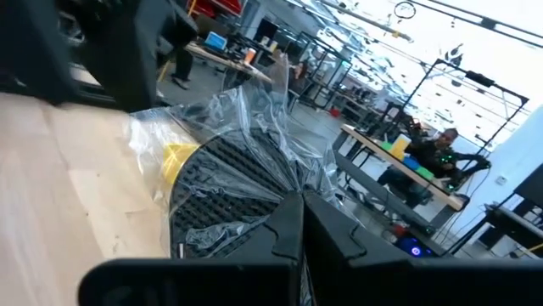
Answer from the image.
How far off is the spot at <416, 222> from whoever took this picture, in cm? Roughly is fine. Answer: 238 cm
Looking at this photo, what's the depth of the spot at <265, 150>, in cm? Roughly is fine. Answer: 11 cm
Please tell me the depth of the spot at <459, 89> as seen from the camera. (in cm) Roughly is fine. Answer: 324 cm
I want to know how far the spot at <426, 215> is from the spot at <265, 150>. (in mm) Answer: 3147 mm
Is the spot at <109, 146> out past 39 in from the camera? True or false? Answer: False
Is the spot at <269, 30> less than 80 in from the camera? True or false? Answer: False
